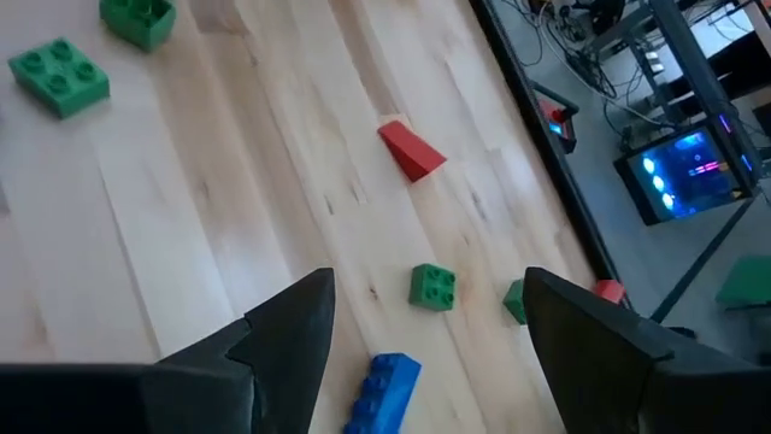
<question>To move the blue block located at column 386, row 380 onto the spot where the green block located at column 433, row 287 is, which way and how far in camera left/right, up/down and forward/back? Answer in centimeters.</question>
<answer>Right 3.7 centimeters, up 5.4 centimeters, forward 5.3 centimeters</answer>
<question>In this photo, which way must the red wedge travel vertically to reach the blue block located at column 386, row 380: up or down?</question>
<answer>Down</answer>
